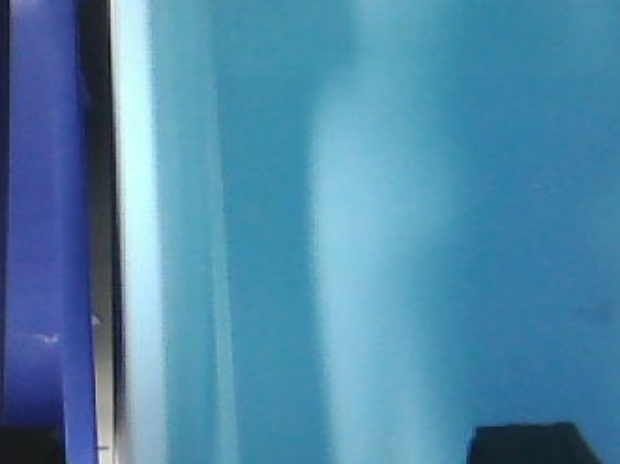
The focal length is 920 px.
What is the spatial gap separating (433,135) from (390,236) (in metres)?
0.025

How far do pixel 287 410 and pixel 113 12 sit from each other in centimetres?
10.3

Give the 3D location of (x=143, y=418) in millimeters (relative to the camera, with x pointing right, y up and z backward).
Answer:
(-21, -24, -118)

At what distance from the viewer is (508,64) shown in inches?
8.38

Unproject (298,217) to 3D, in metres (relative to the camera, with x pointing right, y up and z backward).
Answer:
(-0.003, 0.003, -0.207)

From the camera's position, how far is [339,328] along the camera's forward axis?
0.200 meters

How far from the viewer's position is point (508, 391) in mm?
201

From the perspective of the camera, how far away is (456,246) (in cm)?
20.7

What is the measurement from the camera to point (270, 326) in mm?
204

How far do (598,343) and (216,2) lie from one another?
4.56 inches

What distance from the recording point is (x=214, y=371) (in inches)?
7.13

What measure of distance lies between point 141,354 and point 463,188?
0.108 meters

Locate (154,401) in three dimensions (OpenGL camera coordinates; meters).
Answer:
(-0.020, -0.022, -0.118)

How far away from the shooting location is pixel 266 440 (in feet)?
0.663

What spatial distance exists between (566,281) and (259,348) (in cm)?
6.9

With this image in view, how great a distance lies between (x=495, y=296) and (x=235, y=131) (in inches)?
2.71

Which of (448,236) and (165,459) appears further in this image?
(448,236)

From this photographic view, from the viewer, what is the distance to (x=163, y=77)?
0.142 m

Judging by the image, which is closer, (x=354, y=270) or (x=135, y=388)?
(x=135, y=388)

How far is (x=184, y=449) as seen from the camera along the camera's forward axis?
12.3 centimetres

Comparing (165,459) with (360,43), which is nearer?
(165,459)
